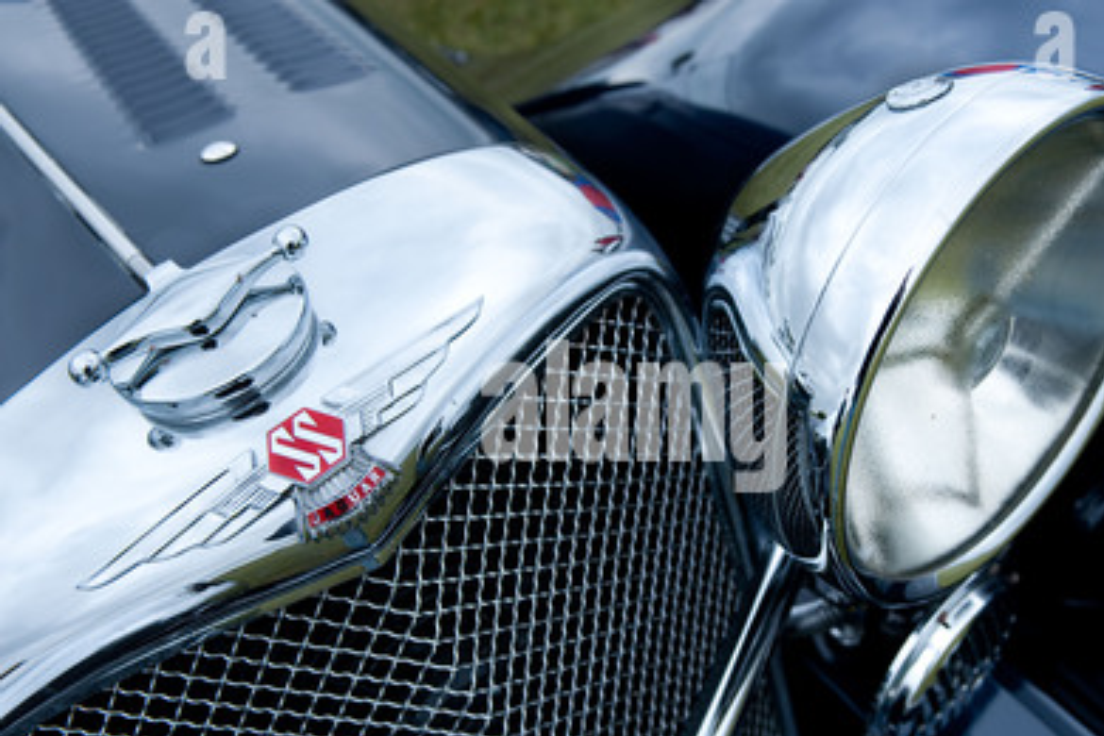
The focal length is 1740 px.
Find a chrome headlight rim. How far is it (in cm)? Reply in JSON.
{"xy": [1082, 414], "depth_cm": 90.2}
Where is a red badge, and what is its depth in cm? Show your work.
Position in the image: (307, 445)
Edges: (270, 471), (343, 423)
Size in the image = √((343 - 270)² + (471 - 423)²) = 87 px
Actual size ≈ 3.5 cm
Depth = focal length × actual size / size in the image = 1740 × 3.5 / 87 = 70.0 cm
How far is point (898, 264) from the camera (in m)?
0.725
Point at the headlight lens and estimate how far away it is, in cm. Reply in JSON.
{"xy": [997, 349], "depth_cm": 84.8}
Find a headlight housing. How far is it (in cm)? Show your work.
Position in the image: (949, 304)
Edges: (847, 581), (1040, 72)
Size in the image = √((1040 - 847)² + (581 - 72)²) = 544 px
Actual size ≈ 25.2 cm
Depth = focal length × actual size / size in the image = 1740 × 25.2 / 544 = 80.6 cm
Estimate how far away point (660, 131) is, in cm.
103.6
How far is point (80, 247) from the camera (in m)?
0.765
